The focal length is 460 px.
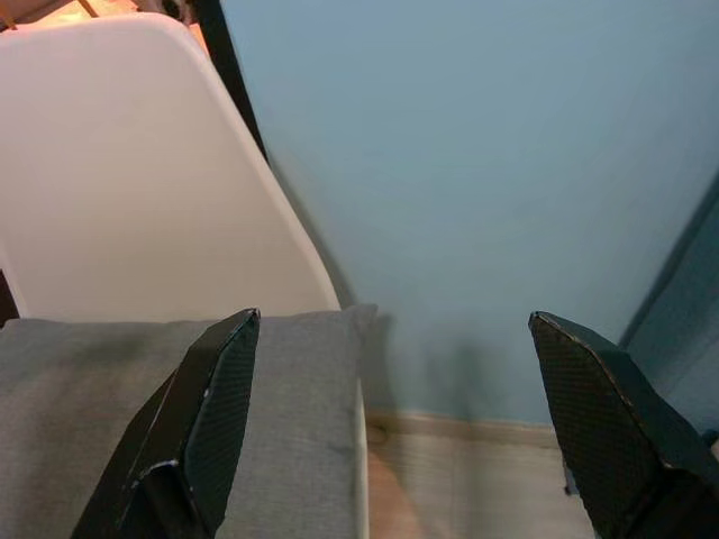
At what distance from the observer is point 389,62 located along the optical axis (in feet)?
1.17

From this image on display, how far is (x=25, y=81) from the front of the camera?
386 mm

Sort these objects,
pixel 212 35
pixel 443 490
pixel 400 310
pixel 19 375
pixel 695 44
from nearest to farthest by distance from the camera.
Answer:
pixel 695 44 → pixel 212 35 → pixel 19 375 → pixel 400 310 → pixel 443 490

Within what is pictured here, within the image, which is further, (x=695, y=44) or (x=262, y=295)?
(x=262, y=295)

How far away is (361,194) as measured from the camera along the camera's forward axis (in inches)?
18.43

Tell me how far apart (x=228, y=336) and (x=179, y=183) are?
0.37 m

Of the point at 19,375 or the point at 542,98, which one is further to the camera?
the point at 19,375

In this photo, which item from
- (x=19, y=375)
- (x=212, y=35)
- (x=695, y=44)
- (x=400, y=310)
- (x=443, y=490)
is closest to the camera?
(x=695, y=44)

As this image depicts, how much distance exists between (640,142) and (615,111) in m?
0.04

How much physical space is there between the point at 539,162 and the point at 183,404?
389 mm

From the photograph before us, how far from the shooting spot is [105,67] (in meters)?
0.38

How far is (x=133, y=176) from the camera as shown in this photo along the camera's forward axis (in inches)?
16.65

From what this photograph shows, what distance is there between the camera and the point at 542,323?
0.350 ft

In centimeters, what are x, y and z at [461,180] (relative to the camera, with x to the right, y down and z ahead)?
(9.6, -7.9, 43.0)

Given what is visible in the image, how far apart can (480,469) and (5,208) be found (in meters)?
0.79

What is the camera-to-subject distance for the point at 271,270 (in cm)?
46.5

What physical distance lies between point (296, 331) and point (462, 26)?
0.942 ft

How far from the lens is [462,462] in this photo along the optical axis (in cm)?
82.1

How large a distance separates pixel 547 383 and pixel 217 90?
36.5cm

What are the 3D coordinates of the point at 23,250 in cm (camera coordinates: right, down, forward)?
(-34.5, -1.3, 46.5)

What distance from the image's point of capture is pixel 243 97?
1.329 feet

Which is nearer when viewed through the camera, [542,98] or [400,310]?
[542,98]

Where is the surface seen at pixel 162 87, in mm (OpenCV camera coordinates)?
(-167, -150, 383)
